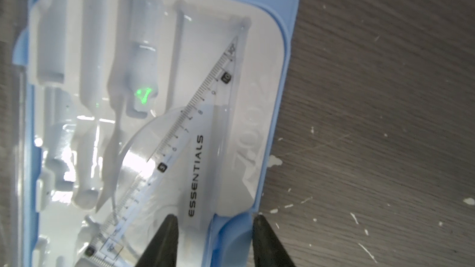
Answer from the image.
Pointing the fingers straight at the ruler at pixel (103, 250) calls for a shift of 5 cm to the left and 1 cm down.
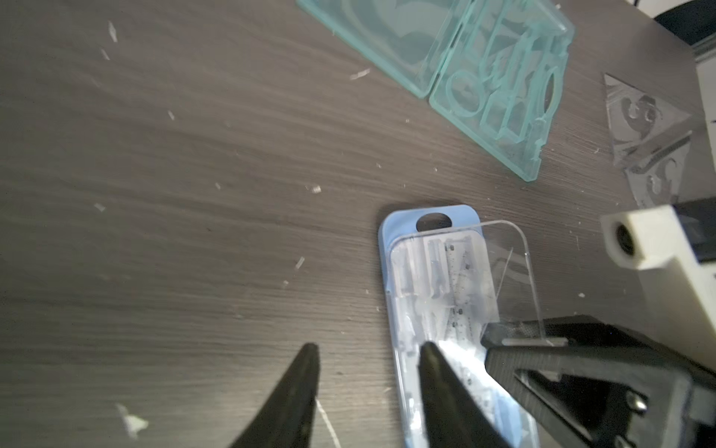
Pointing the fingers straight at the pale blue tray at pixel (478, 52) calls for a shift of 14 cm to the right and 12 cm up.
